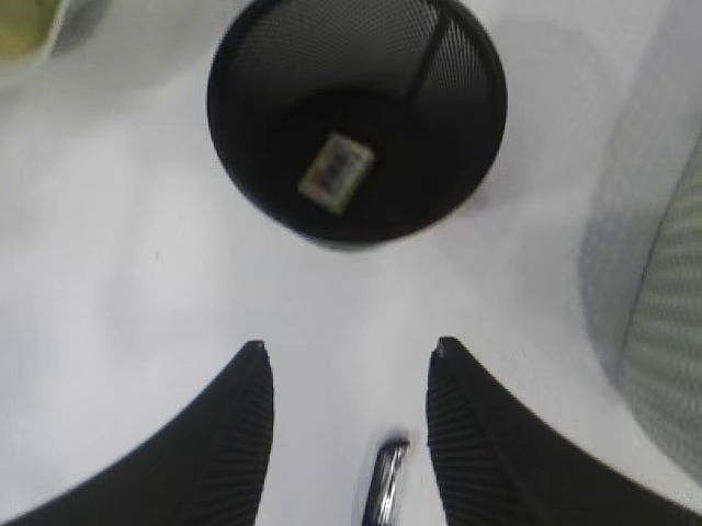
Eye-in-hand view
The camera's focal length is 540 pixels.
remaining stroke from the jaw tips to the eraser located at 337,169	133 mm
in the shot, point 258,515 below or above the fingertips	below
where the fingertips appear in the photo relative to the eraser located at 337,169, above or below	below
